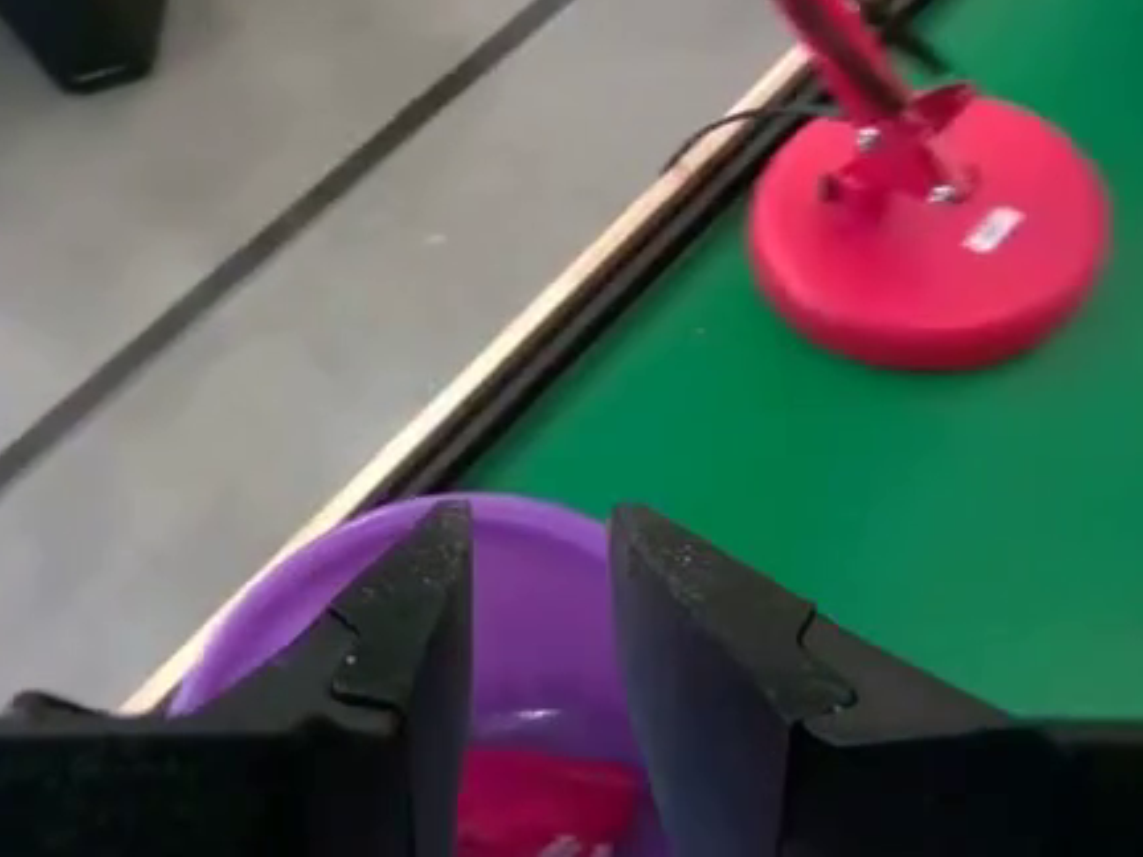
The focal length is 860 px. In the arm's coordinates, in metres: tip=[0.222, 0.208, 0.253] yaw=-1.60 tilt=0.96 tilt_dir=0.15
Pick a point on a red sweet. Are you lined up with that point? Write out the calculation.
Red sweet: at (535, 802)
Going straight down, the gripper lands at: (666, 812)
Gap right in the image ≈ -0.046 m
Gap up in the image ≈ 0.002 m
Image right, in the arm's axes = (cos(yaw), sin(yaw)) = (cos(-1.60), sin(-1.60)) = (-0.029, -1.000)
Image up, in the arm's axes = (-sin(yaw), cos(yaw)) = (1.000, -0.029)
Move = gap right × image right + gap up × image up = -0.046 × (-0.029, -1.000) + 0.002 × (1.000, -0.029) = (0.003, 0.046) m
Goal = tip + move = (0.222, 0.208) + (0.003, 0.046) = (0.225, 0.254) m
Distance to move = √(0.003² + 0.046²) = 0.046 m
Lined up (within 0.02 m)? 0.046 ≥ 0.02, so no
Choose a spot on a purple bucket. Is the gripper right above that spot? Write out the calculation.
Purple bucket: at (522, 564)
Going straight down, the gripper lands at: (666, 812)
Gap right in the image ≈ -0.030 m
Gap up in the image ≈ 0.055 m
Image right, in the arm's axes = (cos(yaw), sin(yaw)) = (cos(-1.60), sin(-1.60)) = (-0.029, -1.000)
Image up, in the arm's axes = (-sin(yaw), cos(yaw)) = (1.000, -0.029)
Move = gap right × image right + gap up × image up = -0.030 × (-0.029, -1.000) + 0.055 × (1.000, -0.029) = (0.056, 0.028) m
Goal = tip + move = (0.222, 0.208) + (0.056, 0.028) = (0.278, 0.236) m
Distance to move = √(0.056² + 0.028²) = 0.063 m
Lined up (within 0.02 m)? 0.063 ≥ 0.02, so no
